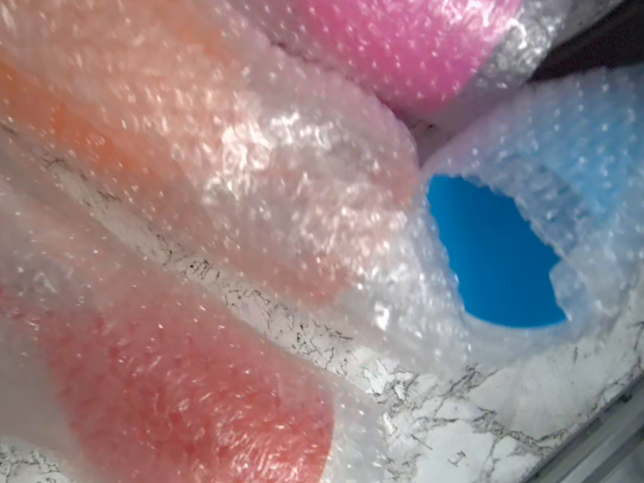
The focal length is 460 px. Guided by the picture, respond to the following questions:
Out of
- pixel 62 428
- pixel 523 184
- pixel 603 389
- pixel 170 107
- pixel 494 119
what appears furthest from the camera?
pixel 603 389

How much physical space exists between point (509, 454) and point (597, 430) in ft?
0.209

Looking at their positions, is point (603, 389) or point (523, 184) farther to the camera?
point (603, 389)

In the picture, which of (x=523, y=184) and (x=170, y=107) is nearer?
(x=170, y=107)

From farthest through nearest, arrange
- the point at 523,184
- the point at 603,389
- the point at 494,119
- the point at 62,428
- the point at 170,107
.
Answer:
the point at 603,389 > the point at 494,119 > the point at 523,184 > the point at 170,107 > the point at 62,428

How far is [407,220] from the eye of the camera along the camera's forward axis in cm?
19.5

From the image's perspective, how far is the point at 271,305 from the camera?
0.245 meters

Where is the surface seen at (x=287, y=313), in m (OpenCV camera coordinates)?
(-0.019, 0.036, 0.248)

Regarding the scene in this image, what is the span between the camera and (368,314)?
7.79 inches

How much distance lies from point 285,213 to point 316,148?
0.081 feet

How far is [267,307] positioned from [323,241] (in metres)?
0.072

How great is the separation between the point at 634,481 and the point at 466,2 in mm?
285

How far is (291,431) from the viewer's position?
0.153 m

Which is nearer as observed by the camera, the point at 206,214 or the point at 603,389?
the point at 206,214

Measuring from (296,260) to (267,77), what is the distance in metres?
0.064

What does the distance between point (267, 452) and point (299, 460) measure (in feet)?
0.038

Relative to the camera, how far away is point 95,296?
0.466ft

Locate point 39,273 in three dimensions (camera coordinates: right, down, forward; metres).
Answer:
(-0.093, 0.009, 0.137)

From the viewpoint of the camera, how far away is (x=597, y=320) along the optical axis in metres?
0.212

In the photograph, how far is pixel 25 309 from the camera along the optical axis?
133 millimetres

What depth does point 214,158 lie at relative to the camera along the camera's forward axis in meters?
0.170

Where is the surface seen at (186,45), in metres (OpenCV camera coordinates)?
(-0.048, -0.064, 0.167)

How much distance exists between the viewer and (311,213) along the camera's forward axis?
0.601 feet
